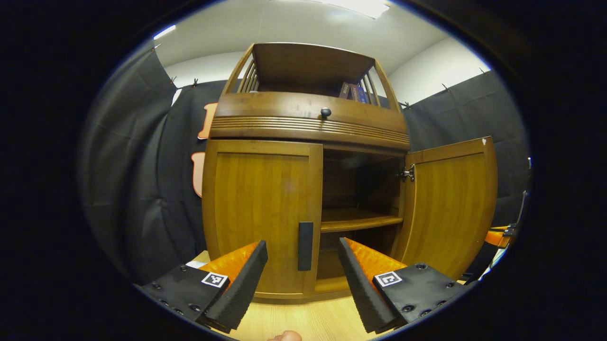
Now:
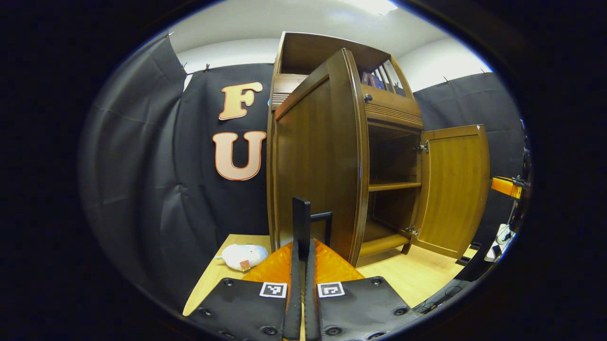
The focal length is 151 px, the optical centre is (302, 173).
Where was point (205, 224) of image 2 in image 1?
[184, 238]
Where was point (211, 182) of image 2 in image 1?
[189, 199]
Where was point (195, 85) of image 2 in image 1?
[183, 100]
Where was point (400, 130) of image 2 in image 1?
[374, 152]
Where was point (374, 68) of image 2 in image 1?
[359, 78]
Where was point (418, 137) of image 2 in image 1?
[402, 160]
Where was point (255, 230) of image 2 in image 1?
hidden
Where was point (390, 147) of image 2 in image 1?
[372, 171]
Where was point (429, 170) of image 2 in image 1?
[414, 203]
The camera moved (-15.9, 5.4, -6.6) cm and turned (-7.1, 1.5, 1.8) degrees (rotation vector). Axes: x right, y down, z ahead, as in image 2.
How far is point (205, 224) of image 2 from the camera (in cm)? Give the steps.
Same point in image 1: (184, 238)
Lens distortion: too large to triangulate
Estimated depth ~ 78.5 cm
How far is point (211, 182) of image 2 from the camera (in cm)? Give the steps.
Same point in image 1: (189, 199)
Lens distortion: too large to triangulate
Estimated depth ~ 81.6 cm
